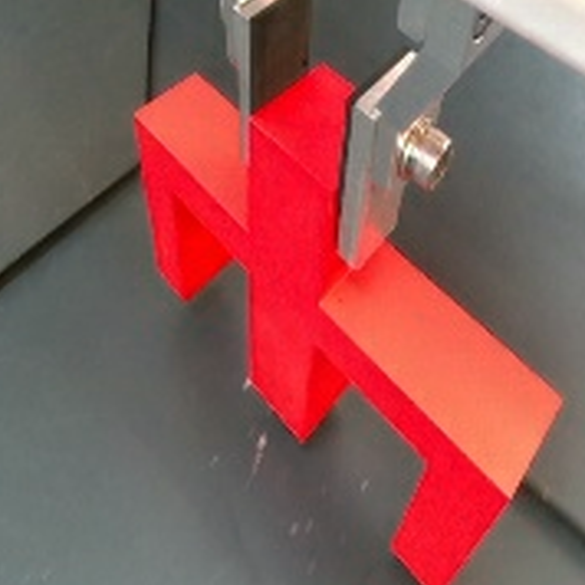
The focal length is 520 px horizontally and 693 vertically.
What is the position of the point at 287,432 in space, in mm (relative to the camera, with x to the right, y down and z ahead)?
(-2, 45, 220)

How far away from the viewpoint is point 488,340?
156 millimetres

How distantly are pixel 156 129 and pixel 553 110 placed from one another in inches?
6.11

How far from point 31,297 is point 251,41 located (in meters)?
0.18

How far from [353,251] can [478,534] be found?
72 mm

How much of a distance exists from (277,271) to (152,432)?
0.289 feet

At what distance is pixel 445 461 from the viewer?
146 millimetres

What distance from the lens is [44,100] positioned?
0.865ft

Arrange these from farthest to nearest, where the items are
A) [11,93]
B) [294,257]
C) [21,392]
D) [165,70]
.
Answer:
[165,70], [11,93], [21,392], [294,257]

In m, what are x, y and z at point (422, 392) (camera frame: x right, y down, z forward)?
(0.037, 0.021, 0.147)

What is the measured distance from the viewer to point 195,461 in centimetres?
21.2

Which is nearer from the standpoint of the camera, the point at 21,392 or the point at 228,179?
the point at 228,179

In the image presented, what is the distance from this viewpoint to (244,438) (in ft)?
0.72

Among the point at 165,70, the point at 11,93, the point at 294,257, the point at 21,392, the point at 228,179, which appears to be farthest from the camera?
the point at 165,70

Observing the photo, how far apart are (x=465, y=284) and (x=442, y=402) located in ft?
0.27

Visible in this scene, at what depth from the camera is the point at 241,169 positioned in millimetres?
187

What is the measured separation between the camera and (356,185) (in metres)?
0.13

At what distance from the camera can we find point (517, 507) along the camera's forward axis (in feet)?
0.68

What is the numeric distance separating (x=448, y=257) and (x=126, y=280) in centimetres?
15.6

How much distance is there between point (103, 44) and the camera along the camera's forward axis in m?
0.28

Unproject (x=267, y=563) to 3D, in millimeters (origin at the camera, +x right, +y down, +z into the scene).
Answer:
(-9, 76, 193)

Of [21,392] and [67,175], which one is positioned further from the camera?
[67,175]

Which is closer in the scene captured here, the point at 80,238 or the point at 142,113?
the point at 142,113
